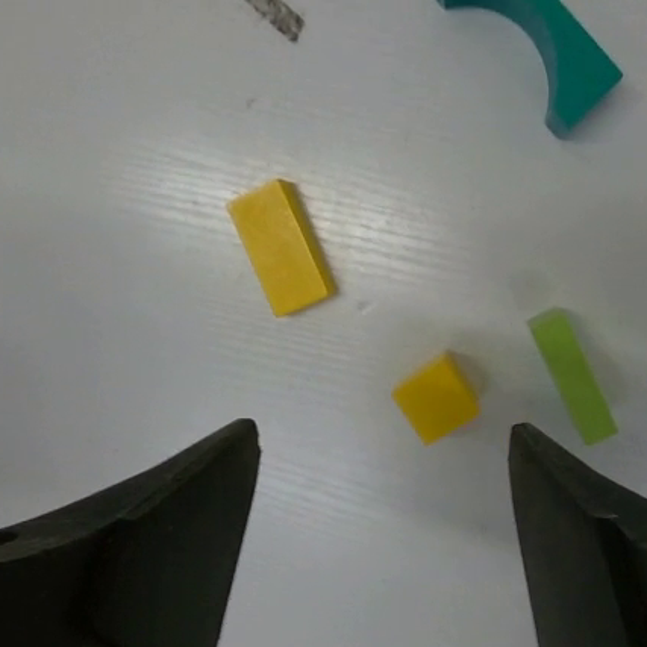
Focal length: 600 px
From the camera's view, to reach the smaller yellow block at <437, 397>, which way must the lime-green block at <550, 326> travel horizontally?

left

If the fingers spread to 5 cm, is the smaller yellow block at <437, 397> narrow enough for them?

Yes.

